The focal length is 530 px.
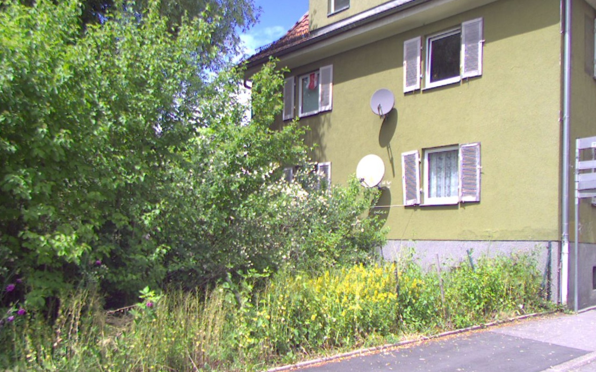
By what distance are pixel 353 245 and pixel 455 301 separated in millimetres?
2437

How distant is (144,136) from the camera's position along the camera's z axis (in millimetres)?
7398

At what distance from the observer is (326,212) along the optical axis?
10.4m

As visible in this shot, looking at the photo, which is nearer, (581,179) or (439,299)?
(439,299)

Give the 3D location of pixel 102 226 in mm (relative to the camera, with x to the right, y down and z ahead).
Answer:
(-2339, 459, 6194)

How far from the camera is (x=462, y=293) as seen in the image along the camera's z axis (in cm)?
897

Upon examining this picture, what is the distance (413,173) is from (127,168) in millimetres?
9102

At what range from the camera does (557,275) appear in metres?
11.1

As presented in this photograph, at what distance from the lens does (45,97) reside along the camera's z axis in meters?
5.13

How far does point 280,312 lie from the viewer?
638cm

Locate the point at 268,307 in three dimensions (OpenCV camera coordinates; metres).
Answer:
(-0.35, 1.40, 6.29)

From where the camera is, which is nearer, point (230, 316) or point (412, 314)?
point (230, 316)

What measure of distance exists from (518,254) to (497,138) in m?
2.70

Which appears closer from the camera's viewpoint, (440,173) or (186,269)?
(186,269)

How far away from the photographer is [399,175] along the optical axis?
13.9 m

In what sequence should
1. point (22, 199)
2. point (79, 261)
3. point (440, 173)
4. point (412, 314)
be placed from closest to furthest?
1. point (79, 261)
2. point (22, 199)
3. point (412, 314)
4. point (440, 173)

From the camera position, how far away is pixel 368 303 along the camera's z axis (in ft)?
24.5

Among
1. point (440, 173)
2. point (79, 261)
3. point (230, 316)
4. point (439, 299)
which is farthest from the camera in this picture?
point (440, 173)

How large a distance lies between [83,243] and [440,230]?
9.62 metres

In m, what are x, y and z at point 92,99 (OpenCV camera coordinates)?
(-2.04, -0.83, 5.21)

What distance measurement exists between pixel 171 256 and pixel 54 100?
2304 mm

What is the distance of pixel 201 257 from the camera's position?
7144mm

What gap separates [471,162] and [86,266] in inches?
373
